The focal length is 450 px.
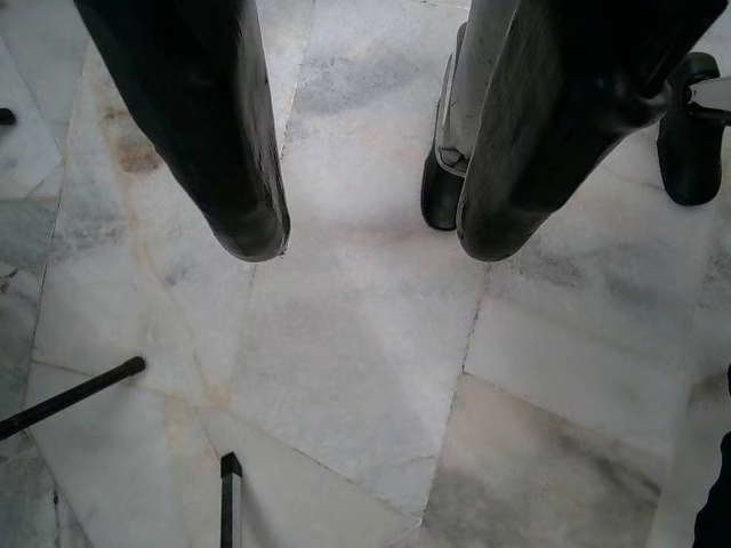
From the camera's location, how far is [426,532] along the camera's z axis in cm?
63.1

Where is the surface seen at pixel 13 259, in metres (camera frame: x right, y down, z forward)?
(-0.541, -0.031, 0.687)

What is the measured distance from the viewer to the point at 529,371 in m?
0.610

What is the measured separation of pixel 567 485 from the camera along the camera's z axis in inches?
24.16

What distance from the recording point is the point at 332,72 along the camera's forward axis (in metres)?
0.616

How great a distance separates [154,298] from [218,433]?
0.218 meters

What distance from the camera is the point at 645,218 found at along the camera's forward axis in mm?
588

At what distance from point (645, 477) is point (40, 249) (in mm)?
926

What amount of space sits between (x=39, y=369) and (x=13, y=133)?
1.184 feet

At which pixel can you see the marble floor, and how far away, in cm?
(344, 365), 63.5 cm

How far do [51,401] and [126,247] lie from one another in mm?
230

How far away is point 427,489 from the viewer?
0.629 meters

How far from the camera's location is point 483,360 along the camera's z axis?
24.16 inches

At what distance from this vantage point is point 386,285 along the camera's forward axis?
62.3 centimetres

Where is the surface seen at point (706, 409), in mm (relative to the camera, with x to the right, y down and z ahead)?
(444, 170, 592)
